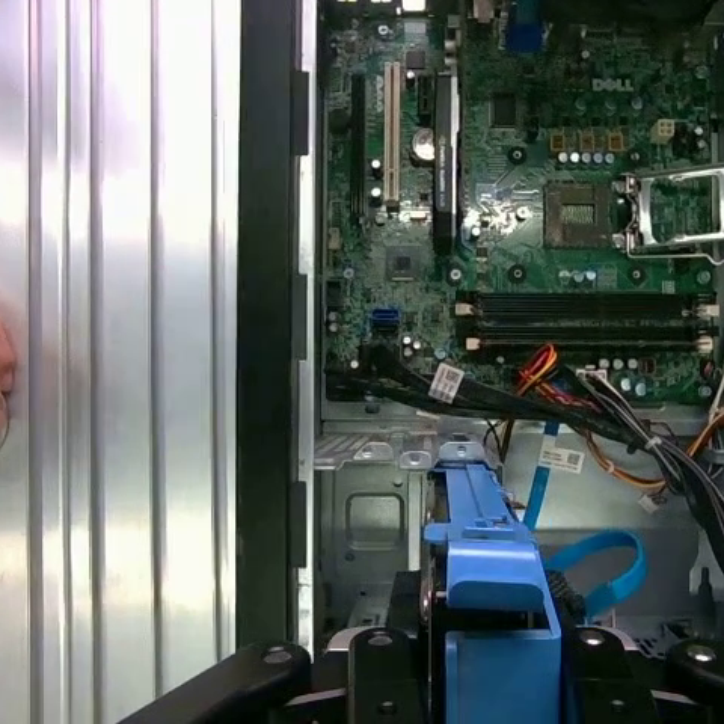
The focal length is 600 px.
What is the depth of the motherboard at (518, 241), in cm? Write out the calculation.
Actual span ≈ 21.2 cm
Endpoints: (517, 372), (520, 34)
Span in the image = √((520 − 517)² + (372 − 34)²) = 338 px
Depth = focal length × actual span / span in the image = 600 × 21.2 / 338 = 37.6 cm
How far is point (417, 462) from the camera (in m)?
0.23
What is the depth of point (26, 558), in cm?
38.5
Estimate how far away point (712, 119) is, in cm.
38.0
